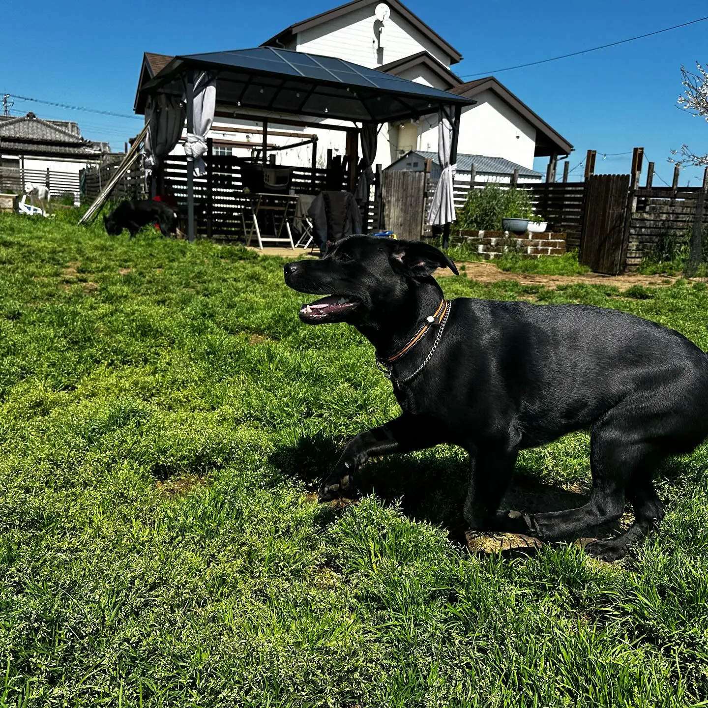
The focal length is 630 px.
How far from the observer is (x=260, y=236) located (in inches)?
597

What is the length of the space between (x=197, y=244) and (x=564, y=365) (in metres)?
10.9

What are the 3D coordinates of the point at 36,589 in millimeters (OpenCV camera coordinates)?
(-1144, 848, 2281)

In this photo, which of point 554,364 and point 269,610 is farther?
point 554,364

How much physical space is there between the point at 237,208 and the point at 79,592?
49.8 ft

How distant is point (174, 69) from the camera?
13328 mm

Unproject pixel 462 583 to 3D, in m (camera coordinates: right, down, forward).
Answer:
(0.43, 0.91, 2.53)

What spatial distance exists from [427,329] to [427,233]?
48.5 ft

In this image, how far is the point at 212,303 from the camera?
742 centimetres

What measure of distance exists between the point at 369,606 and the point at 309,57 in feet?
49.9

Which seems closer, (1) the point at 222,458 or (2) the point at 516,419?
(2) the point at 516,419

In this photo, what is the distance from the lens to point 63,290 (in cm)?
772

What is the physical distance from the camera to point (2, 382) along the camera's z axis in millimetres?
4676

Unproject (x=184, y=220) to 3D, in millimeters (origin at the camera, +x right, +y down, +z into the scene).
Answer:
(-4274, -3359, 15930)

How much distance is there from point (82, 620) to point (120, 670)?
248 millimetres

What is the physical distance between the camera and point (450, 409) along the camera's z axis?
9.08 feet

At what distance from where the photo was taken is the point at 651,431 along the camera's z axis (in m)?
2.70

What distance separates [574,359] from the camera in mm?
2814

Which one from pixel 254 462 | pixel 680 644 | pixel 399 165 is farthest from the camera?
pixel 399 165

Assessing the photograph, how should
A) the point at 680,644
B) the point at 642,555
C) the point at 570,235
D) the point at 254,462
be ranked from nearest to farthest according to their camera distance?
the point at 680,644 → the point at 642,555 → the point at 254,462 → the point at 570,235

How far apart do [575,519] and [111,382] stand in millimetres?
3517

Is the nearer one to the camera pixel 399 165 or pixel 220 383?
pixel 220 383

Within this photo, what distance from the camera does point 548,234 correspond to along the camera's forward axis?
15.8m
